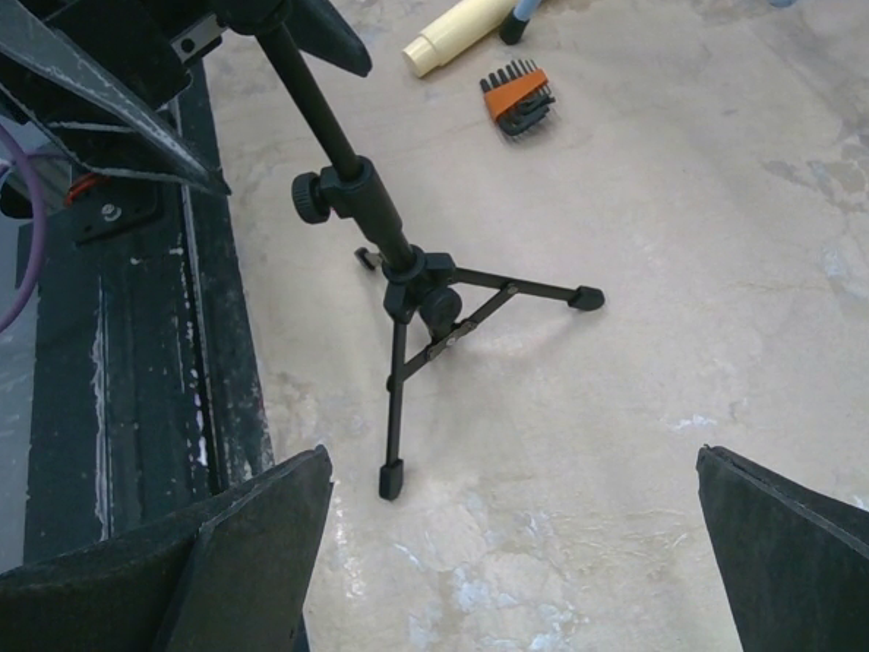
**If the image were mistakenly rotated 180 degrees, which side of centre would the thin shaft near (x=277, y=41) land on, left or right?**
Right

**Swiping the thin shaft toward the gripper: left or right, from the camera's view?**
Right

